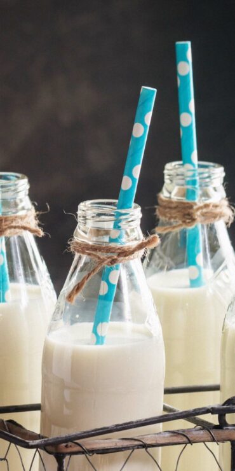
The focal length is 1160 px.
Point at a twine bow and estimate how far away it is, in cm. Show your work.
Position in the image: (107, 257)
Endpoints: (67, 296), (157, 235)
Apparent size = √((157 − 67)² + (296 − 235)²) = 109 px
Physical size ≈ 5.5 cm
Distance = focal length × physical size ÷ apparent size = 1160 × 5.5 ÷ 109 = 58.5 cm
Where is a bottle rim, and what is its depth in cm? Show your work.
Position in the image: (107, 210)
Endpoints: (77, 208), (141, 213)
Apparent size = √((141 − 77)² + (213 − 208)²) = 64 px
Physical size ≈ 3.2 cm
Distance = focal length × physical size ÷ apparent size = 1160 × 3.2 ÷ 64 = 58.0 cm
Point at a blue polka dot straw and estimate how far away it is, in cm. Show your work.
Position in the image: (122, 205)
Endpoints: (97, 344), (148, 88)
Apparent size = √((148 − 97)² + (344 − 88)²) = 261 px
Physical size ≈ 13.2 cm
Distance = focal length × physical size ÷ apparent size = 1160 × 13.2 ÷ 261 = 58.7 cm
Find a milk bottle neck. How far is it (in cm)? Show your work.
Position in the image: (108, 223)
Endpoints: (77, 219), (139, 226)
Apparent size = √((139 − 77)² + (226 − 219)²) = 62 px
Physical size ≈ 3.2 cm
Distance = focal length × physical size ÷ apparent size = 1160 × 3.2 ÷ 62 = 59.9 cm
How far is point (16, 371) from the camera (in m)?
0.635
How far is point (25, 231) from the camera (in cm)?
65.8
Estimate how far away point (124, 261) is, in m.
0.591
